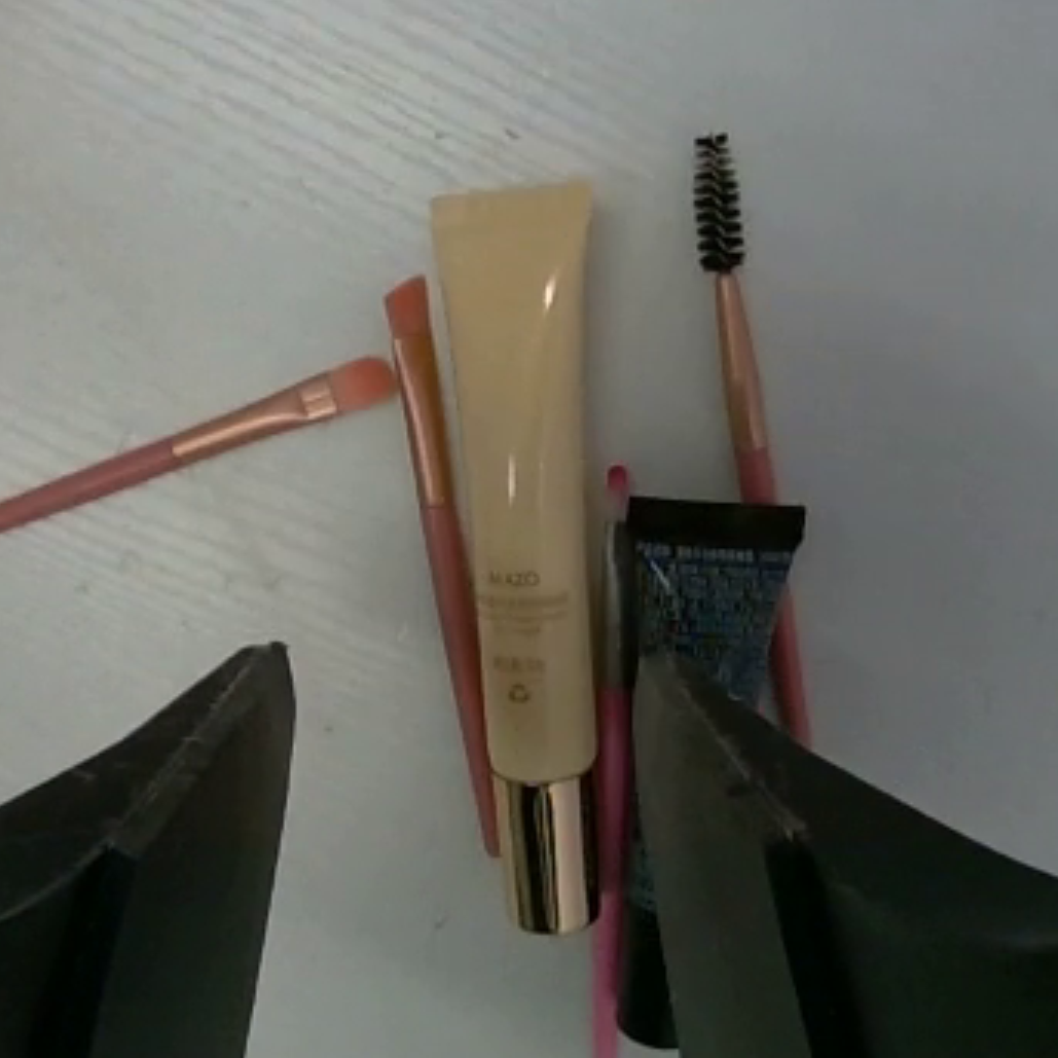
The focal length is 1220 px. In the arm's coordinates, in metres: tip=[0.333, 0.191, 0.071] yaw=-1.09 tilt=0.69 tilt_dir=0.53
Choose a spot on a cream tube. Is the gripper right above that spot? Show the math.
Cream tube: pixel (516, 479)
Where the gripper would land: (476, 581)
Gap right in the picture ≈ 0.007 m
Gap up in the picture ≈ 0.017 m
Picture right, in the arm's axes = (cos(yaw), sin(yaw)) = (cos(-1.09), sin(-1.09)) = (0.462, -0.887)
Picture up, in the arm's axes = (-sin(yaw), cos(yaw)) = (0.887, 0.462)
Move = gap right × picture right + gap up × picture up = 0.007 × (0.462, -0.887) + 0.017 × (0.887, 0.462) = (0.018, 0.002) m
Goal = tip + move = (0.333, 0.191) + (0.018, 0.002) = (0.351, 0.193) m
Distance to move = √(0.018² + 0.002²) = 0.018 m
Lined up (within 0.02 m)? 0.018 < 0.02, so yes
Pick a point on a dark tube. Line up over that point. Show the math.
Dark tube: pixel (707, 587)
Where the gripper would land: (476, 581)
Gap right in the picture ≈ 0.038 m
Gap up in the picture ≈ -0.002 m
Picture right, in the arm's axes = (cos(yaw), sin(yaw)) = (cos(-1.09), sin(-1.09)) = (0.462, -0.887)
Picture up, in the arm's axes = (-sin(yaw), cos(yaw)) = (0.887, 0.462)
Move = gap right × picture right + gap up × picture up = 0.038 × (0.462, -0.887) + (-0.002) × (0.887, 0.462) = (0.016, -0.035) m
Goal = tip + move = (0.333, 0.191) + (0.016, -0.035) = (0.349, 0.156) m
Distance to move = √(0.016² + (-0.035)²) = 0.038 m
Lined up already (within 0.02 m)? 0.038 ≥ 0.02, so no
